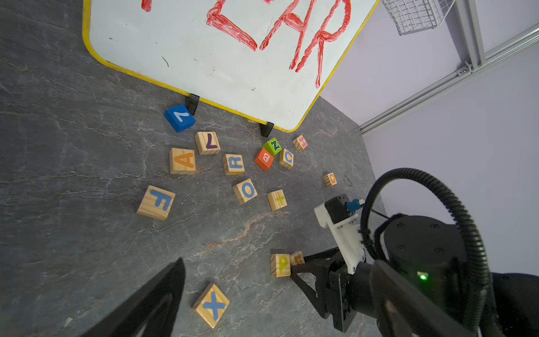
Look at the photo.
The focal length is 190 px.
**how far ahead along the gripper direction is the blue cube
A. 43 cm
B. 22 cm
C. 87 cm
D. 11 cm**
B

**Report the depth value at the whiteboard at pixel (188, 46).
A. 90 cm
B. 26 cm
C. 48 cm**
B

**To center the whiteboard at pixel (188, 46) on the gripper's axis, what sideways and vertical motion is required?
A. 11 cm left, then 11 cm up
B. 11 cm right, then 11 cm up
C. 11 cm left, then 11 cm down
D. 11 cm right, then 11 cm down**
A

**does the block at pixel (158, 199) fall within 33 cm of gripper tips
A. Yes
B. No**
A

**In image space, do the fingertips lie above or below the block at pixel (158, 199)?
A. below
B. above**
A

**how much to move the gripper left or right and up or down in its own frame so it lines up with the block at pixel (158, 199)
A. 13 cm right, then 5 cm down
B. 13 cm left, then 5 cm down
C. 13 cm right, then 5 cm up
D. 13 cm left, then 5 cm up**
B

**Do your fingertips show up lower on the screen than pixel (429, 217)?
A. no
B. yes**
B

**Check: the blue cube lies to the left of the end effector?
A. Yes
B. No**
A

